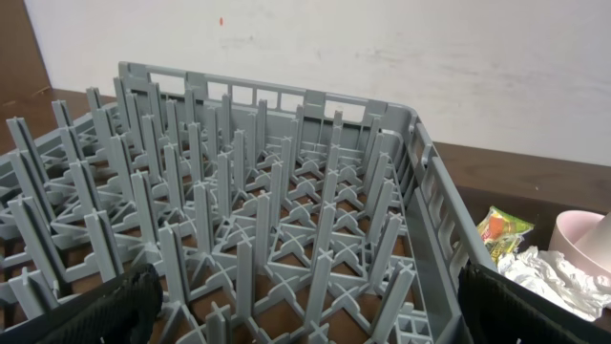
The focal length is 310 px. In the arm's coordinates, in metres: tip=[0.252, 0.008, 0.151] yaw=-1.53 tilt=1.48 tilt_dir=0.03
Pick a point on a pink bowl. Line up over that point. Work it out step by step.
Pink bowl: at (576, 221)
Spot straight below the gripper: below the image
Offset right in the image: about 0.340 m
Offset up in the image: about 0.223 m
Image right, in the arm's axes = (cos(yaw), sin(yaw)) = (cos(-1.53), sin(-1.53)) = (0.041, -0.999)
Image up, in the arm's axes = (-sin(yaw), cos(yaw)) = (0.999, 0.041)
Move = offset right * image right + offset up * image up = 0.340 * (0.041, -0.999) + 0.223 * (0.999, 0.041) = (0.237, -0.331) m
Target = tip + move = (0.252, 0.008) + (0.237, -0.331) = (0.489, -0.323) m
Length of the move = sqrt(0.237^2 + (-0.331)^2) = 0.407 m
Lined up already (within 0.02 m)? 0.407 >= 0.02, so no
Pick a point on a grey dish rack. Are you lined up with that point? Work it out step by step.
Grey dish rack: at (227, 190)
Spot straight below the gripper: below the image
Offset right in the image: about -0.068 m
Offset up in the image: about 0.193 m
Image right, in the arm's axes = (cos(yaw), sin(yaw)) = (cos(-1.53), sin(-1.53)) = (0.041, -0.999)
Image up, in the arm's axes = (-sin(yaw), cos(yaw)) = (0.999, 0.041)
Move = offset right * image right + offset up * image up = -0.068 * (0.041, -0.999) + 0.193 * (0.999, 0.041) = (0.190, 0.076) m
Target = tip + move = (0.252, 0.008) + (0.190, 0.076) = (0.442, 0.084) m
Length of the move = sqrt(0.190^2 + 0.076^2) = 0.205 m
Lined up (within 0.02 m)? 0.205 >= 0.02, so no
